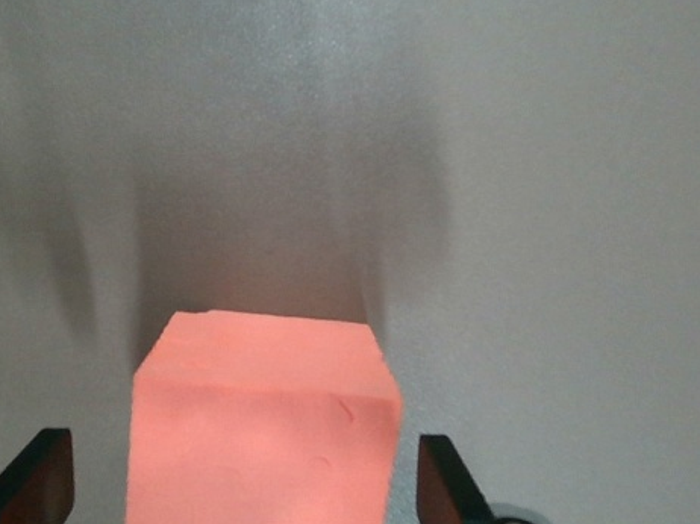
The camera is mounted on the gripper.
Give me the side offset to the orange block, measured from the fingertips. Right 0.4 centimetres.
